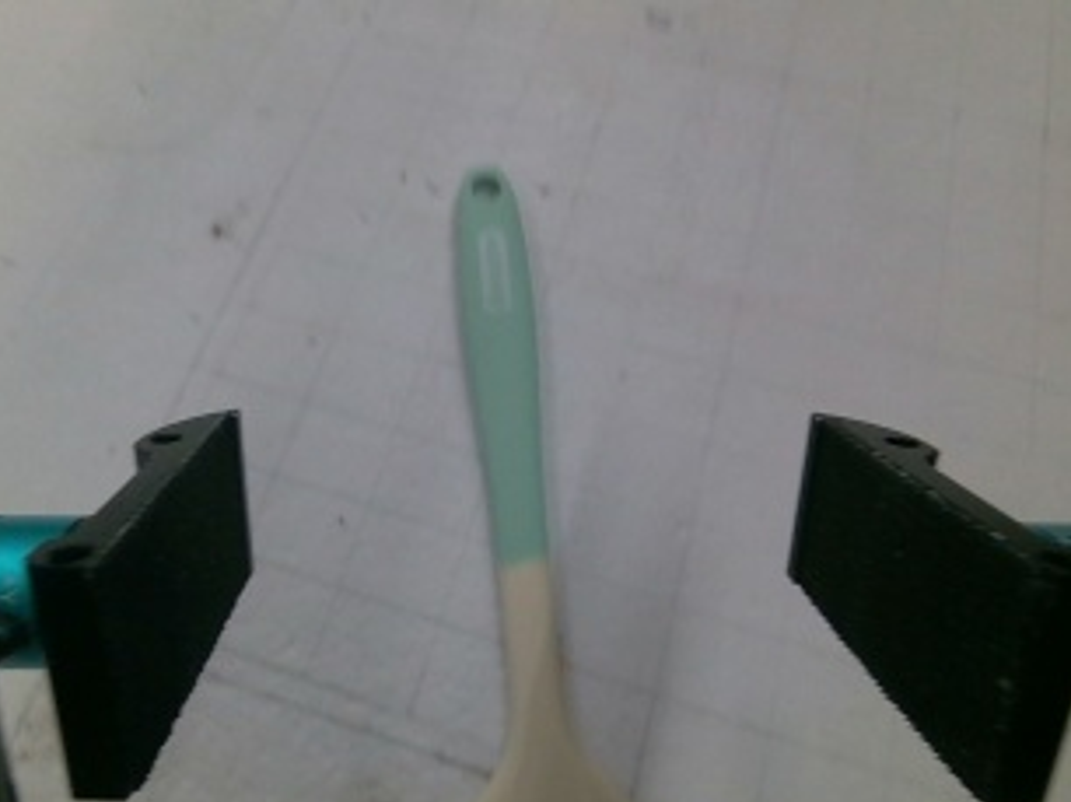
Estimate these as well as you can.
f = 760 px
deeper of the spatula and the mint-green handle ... The mint-green handle.
